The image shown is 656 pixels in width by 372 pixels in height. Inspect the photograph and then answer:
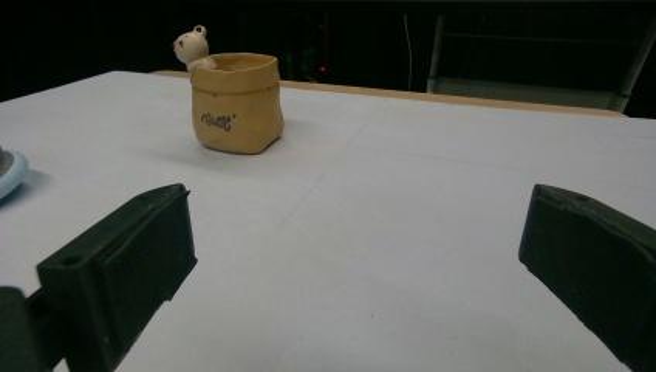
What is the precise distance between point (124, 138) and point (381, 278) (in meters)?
0.312

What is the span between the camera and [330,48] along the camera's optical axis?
77.77 inches

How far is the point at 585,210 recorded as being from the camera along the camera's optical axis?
0.243 ft

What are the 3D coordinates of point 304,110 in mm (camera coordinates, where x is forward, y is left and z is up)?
(407, 28, 91)

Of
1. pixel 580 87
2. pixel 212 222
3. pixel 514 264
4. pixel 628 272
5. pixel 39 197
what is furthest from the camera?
pixel 580 87

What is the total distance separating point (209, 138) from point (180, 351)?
0.203 meters

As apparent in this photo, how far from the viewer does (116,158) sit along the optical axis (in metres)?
0.311

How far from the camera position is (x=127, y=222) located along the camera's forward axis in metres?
0.066

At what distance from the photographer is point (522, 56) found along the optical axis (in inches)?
58.97

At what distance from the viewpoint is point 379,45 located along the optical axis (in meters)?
1.629

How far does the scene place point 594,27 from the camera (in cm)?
135.1

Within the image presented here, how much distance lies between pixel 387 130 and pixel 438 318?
0.225 metres

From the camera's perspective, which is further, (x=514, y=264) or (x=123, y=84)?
(x=123, y=84)

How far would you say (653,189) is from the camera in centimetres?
24.3

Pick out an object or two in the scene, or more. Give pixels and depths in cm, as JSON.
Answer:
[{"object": "pot", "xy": [235, 101], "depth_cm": 28.2}]

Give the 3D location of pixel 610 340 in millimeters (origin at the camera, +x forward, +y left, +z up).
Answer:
(69, -58, -32)

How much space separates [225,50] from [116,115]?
116.7 centimetres

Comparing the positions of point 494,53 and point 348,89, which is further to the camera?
point 494,53
